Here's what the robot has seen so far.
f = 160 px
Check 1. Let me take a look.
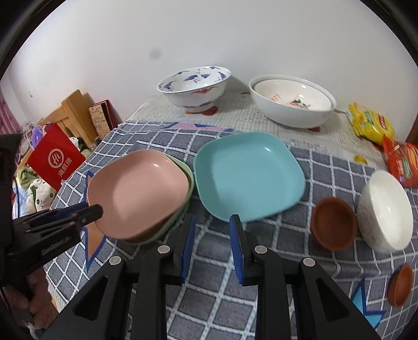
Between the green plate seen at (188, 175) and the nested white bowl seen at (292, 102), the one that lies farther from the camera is the nested white bowl.
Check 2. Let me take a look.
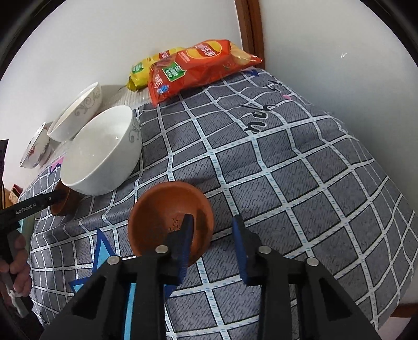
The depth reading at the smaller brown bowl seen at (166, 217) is 0.127 m.
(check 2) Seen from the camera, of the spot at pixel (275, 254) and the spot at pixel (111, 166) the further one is the spot at pixel (111, 166).
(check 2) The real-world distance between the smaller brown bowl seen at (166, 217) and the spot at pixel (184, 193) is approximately 0.027 m.
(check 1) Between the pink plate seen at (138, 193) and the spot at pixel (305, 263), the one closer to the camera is the spot at pixel (305, 263).
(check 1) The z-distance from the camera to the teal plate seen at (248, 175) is 0.232 m.
